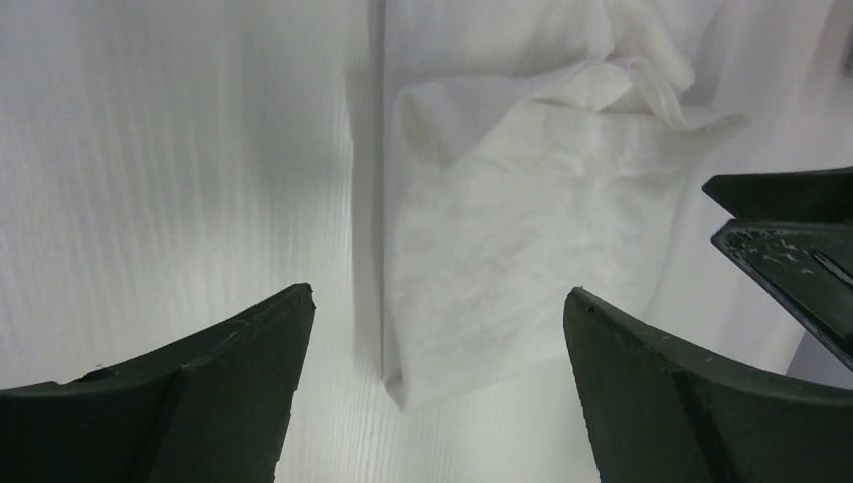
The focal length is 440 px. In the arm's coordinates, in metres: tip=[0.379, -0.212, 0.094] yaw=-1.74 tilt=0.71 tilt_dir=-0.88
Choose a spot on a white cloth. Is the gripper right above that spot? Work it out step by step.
White cloth: pixel (537, 163)
Spot straight below the gripper: (356, 233)
Gap right in the picture: about 0.109 m
Gap up in the picture: about 0.026 m
Picture right, in the arm's axes = (cos(yaw), sin(yaw)) = (cos(-1.74), sin(-1.74)) = (-0.168, -0.986)
Picture up, in the arm's axes = (-sin(yaw), cos(yaw)) = (0.986, -0.168)
Move = gap right * picture right + gap up * picture up = 0.109 * (-0.168, -0.986) + 0.026 * (0.986, -0.168) = (0.007, -0.112) m
New position = tip + move = (0.379, -0.212) + (0.007, -0.112) = (0.386, -0.324) m
Length of the move = sqrt(0.007^2 + (-0.112)^2) = 0.112 m
Lined up (within 0.02 m)? 0.112 >= 0.02, so no
